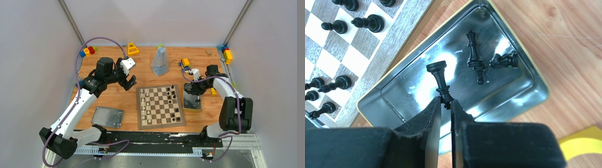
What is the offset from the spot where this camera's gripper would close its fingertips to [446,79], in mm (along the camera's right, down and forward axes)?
(-2, -24, 52)

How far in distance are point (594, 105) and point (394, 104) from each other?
0.863 ft

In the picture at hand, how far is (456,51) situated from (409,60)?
63mm

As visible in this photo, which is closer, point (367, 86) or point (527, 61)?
point (527, 61)

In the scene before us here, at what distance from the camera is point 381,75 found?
192 mm

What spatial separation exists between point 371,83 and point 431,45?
9.5cm

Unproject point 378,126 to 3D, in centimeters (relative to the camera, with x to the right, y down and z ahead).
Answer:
(-9.4, 5.5, 19.3)

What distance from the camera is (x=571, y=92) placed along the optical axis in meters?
0.179

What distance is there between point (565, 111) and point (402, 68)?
0.218 metres

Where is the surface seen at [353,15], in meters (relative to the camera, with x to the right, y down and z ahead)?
(-0.116, -0.079, 0.174)

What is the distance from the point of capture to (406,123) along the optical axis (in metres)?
0.086

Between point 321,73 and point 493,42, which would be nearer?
point 493,42

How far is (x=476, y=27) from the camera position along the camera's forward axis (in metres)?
0.175

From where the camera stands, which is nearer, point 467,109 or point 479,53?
point 479,53

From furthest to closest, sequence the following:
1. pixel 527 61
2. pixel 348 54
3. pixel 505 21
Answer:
pixel 348 54 → pixel 527 61 → pixel 505 21

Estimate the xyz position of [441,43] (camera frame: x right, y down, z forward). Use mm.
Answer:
(-13, -50, 187)

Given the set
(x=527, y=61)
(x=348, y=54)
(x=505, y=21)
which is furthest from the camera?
(x=348, y=54)

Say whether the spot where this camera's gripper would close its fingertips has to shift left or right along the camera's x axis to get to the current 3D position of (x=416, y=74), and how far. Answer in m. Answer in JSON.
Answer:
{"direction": "left", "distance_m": 0.043}

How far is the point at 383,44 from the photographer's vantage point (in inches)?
7.02

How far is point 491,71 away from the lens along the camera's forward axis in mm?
187

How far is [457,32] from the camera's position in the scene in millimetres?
180

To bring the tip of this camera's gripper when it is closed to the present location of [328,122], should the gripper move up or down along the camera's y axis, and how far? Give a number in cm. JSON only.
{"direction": "down", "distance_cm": 4.3}

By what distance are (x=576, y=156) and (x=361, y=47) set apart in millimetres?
316

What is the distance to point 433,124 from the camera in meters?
0.091

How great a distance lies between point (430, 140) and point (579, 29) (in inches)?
7.44

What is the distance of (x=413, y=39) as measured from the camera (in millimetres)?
186

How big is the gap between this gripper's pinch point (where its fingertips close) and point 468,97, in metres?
0.061
